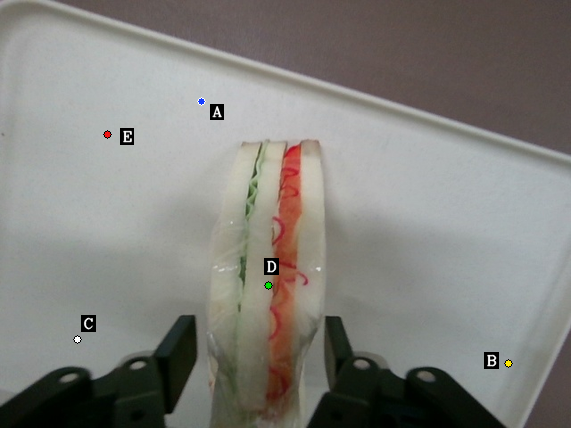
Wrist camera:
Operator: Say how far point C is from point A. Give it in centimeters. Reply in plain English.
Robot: Taking depth into account, point C and point A are 17.5 centimeters apart.
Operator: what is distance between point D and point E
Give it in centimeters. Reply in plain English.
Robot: The distance of point D from point E is about 13.9 centimeters.
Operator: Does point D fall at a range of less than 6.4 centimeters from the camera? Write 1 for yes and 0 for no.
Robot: 0
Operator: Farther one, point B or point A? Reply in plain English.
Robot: Of point B and point A, the more remote from the camera is point B.
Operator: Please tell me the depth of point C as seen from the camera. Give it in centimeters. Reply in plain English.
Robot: The distance from the camera to point C is 22.7 centimeters.
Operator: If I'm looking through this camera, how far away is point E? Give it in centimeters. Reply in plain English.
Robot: From the lens, point E is about 20.2 centimeters away.
